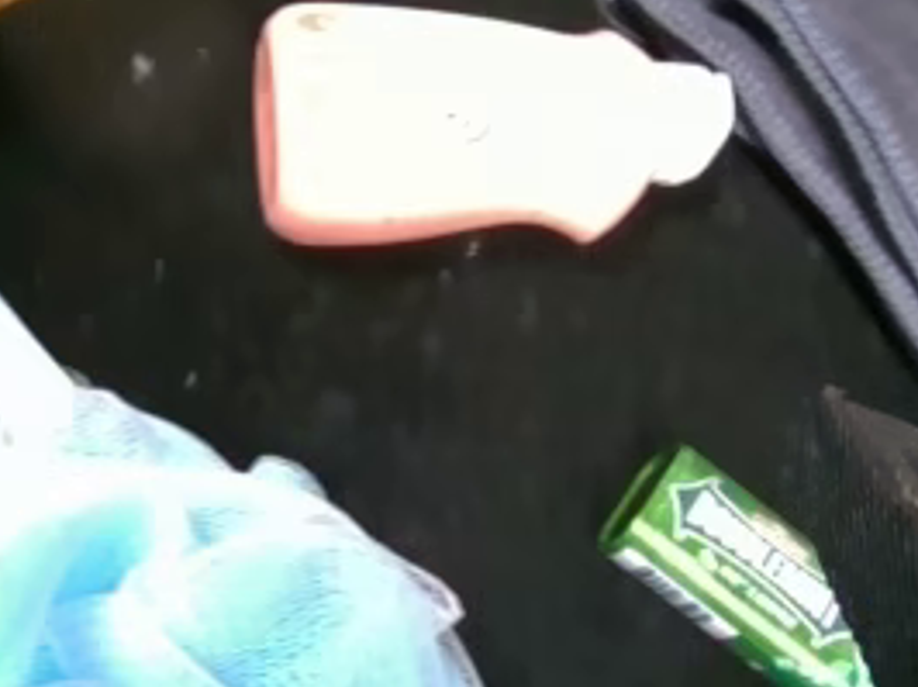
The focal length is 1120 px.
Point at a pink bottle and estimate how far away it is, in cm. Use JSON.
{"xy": [446, 126], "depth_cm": 24.7}
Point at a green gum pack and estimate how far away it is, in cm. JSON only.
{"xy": [702, 543], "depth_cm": 24.8}
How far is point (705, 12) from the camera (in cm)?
27.9
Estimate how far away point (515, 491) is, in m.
0.26
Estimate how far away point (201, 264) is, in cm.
25.9
